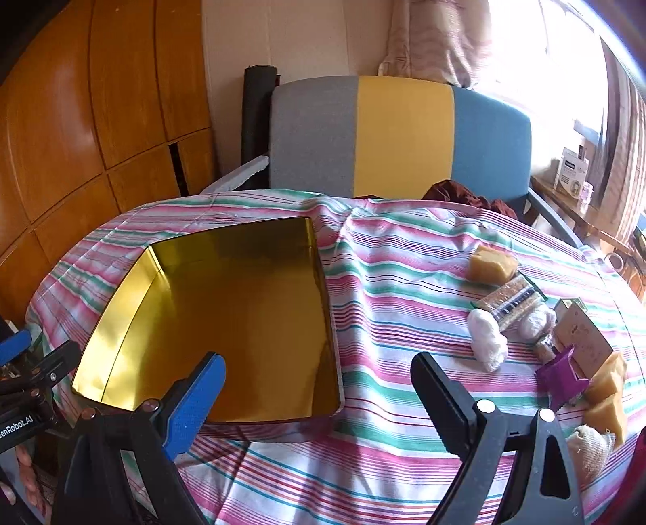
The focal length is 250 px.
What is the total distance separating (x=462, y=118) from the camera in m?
0.673

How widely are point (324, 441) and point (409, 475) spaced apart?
7.7 cm

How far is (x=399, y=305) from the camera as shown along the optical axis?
28.1 cm

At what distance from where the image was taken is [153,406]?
6.5 centimetres

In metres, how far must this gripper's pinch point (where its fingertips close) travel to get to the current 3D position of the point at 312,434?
0.088

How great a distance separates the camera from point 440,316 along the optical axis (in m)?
0.270

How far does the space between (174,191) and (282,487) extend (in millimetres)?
1311

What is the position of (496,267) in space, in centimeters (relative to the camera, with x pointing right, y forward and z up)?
(24.6, 27.6, 2.0)

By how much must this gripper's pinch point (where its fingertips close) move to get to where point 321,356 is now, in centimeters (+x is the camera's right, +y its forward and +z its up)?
(0.3, 11.0, -3.8)

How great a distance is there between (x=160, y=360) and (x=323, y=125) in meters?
0.969

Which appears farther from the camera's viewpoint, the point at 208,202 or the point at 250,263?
the point at 208,202

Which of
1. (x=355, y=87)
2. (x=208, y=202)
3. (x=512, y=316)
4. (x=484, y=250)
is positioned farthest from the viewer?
(x=355, y=87)

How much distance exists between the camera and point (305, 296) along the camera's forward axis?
0.304 m

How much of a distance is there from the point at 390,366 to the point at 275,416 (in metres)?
0.117

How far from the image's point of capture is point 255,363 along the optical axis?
0.776 feet

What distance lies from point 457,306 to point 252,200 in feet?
1.508

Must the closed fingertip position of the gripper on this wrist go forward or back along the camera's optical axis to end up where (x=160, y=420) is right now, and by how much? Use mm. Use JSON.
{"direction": "back", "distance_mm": 69}

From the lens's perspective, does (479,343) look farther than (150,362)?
No

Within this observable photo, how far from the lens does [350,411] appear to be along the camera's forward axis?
0.598 feet

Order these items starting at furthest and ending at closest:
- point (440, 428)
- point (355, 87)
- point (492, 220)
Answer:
point (355, 87), point (492, 220), point (440, 428)

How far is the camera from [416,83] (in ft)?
2.201

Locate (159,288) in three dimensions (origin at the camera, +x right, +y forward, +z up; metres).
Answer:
(-0.247, 0.331, -0.010)

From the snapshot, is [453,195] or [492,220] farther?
[453,195]

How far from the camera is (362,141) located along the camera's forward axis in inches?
32.97

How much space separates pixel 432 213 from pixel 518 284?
0.233 meters

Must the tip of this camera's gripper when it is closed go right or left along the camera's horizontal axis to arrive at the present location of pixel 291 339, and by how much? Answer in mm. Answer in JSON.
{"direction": "left", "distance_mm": 28}

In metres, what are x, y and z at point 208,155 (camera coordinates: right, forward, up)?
(-0.636, 1.217, 0.743)
